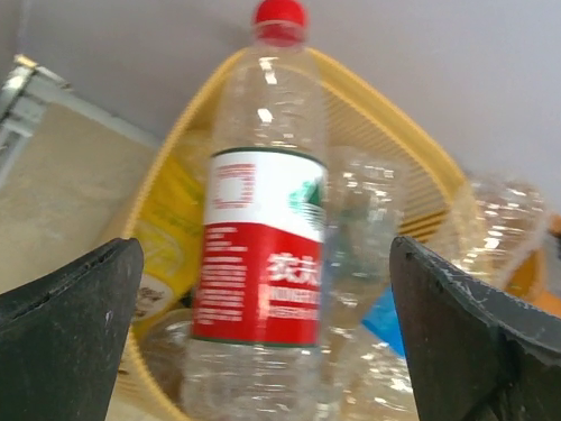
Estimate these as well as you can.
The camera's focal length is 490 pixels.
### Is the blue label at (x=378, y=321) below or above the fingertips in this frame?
below

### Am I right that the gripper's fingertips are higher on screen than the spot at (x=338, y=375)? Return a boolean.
true

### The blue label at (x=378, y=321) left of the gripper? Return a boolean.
false

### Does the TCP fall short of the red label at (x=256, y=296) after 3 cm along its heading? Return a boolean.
false

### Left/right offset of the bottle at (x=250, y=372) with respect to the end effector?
0.9 cm to the left

